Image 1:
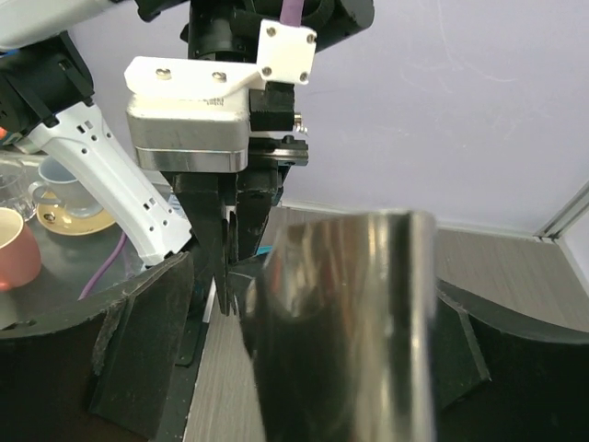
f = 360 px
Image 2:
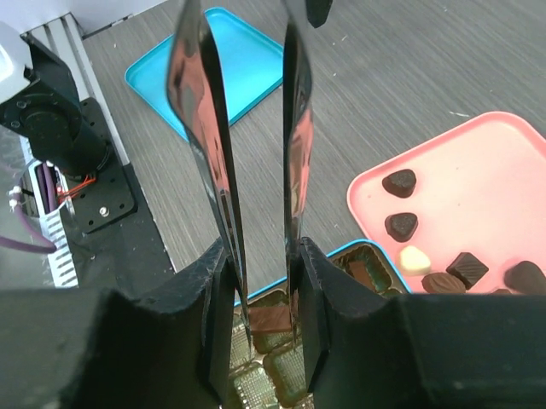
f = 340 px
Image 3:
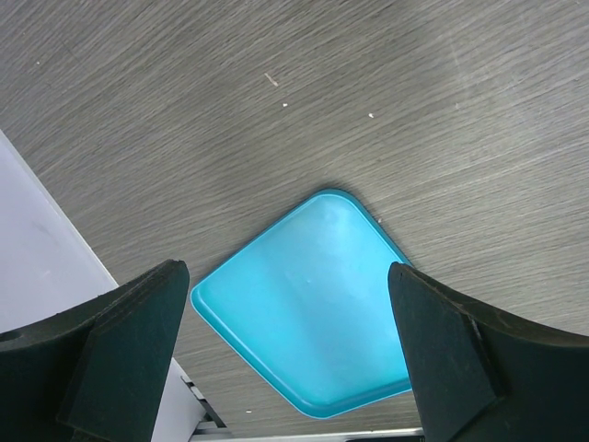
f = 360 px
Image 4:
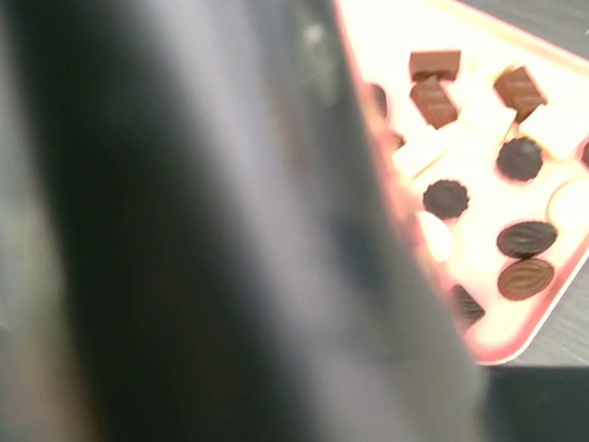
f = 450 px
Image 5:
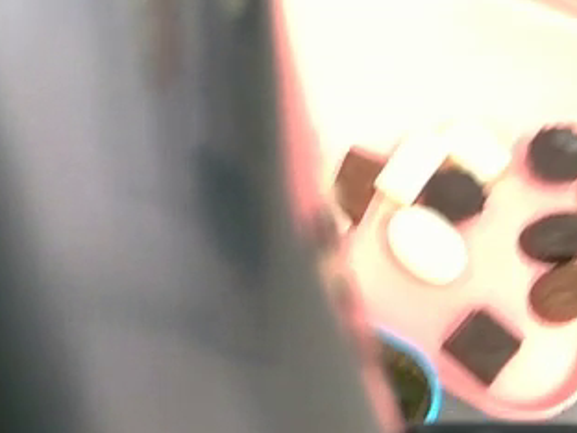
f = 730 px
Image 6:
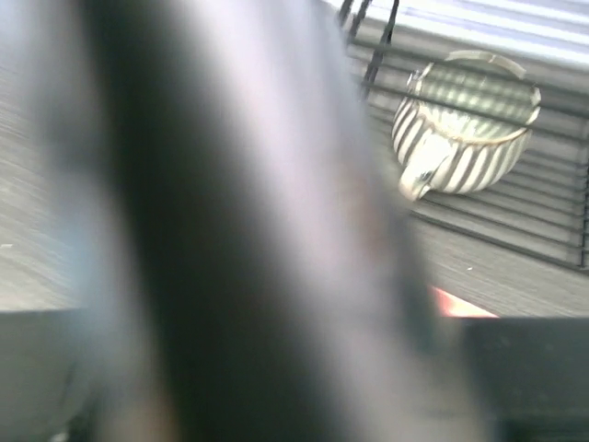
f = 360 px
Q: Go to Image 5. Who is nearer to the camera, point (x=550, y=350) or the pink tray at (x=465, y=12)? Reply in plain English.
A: Pretty sure it's point (x=550, y=350).
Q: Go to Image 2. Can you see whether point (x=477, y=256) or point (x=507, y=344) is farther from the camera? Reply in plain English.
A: The farther one is point (x=477, y=256).
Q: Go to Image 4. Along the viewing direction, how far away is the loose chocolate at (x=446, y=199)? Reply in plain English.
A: Close to 0.303 m.
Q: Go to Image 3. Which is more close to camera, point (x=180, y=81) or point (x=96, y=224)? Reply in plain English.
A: Going with point (x=180, y=81).
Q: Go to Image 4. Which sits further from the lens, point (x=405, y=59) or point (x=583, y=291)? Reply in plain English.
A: I'd go with point (x=405, y=59).
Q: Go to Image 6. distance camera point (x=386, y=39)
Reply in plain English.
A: It's 0.397 m away.
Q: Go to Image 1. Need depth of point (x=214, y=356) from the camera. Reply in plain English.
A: Its depth is about 0.515 m.
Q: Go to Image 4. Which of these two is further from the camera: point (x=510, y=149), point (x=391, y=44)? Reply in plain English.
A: Point (x=391, y=44) is deeper.
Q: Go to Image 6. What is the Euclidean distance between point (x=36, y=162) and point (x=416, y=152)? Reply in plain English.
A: 0.367 m
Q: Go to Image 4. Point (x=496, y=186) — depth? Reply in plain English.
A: 0.310 m.
